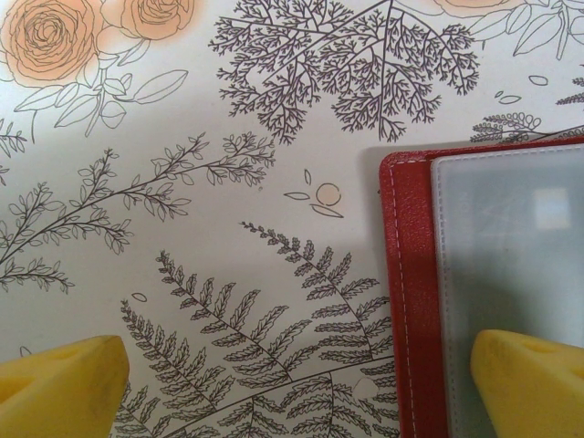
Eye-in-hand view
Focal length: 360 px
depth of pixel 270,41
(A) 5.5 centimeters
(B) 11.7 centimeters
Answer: B
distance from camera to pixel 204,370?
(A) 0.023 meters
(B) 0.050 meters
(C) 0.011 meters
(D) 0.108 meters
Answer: D
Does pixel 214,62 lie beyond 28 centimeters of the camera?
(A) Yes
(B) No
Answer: B
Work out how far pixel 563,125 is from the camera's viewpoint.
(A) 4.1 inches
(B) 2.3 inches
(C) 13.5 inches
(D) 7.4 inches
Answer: A
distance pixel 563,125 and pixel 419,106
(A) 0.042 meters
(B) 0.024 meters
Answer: A
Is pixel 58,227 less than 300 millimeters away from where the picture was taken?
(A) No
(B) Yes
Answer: B
